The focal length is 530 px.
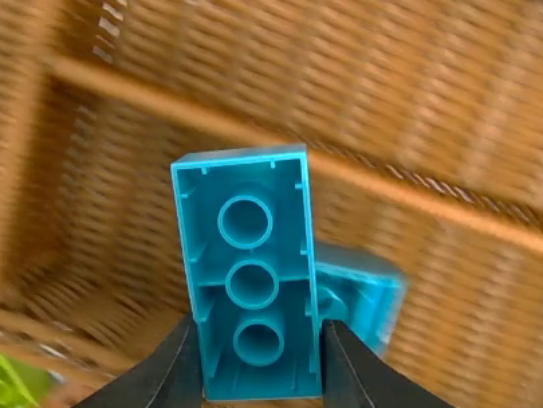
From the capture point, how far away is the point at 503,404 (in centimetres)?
23.5

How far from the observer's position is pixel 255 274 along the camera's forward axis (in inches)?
5.33

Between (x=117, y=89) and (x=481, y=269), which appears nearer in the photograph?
(x=117, y=89)

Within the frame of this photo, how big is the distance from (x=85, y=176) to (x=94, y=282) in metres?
0.049

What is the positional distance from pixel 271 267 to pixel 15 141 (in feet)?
0.353

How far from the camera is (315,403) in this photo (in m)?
0.219

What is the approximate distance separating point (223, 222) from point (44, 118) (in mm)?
98

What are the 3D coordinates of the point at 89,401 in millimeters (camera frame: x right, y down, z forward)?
(-30, 33, 85)

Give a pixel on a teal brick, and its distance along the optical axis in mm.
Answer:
(247, 271), 135 mm

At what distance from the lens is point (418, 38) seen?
0.710 feet

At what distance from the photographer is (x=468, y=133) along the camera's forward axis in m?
0.220

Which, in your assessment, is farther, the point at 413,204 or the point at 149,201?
the point at 149,201

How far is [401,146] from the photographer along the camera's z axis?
0.732 feet

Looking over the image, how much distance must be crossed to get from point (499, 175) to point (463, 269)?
0.140 ft

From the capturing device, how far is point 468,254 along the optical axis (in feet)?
0.746

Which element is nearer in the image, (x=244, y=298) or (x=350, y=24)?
(x=244, y=298)

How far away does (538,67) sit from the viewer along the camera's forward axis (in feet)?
0.702

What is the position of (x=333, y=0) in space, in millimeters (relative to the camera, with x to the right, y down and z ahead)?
(25, -80, 217)
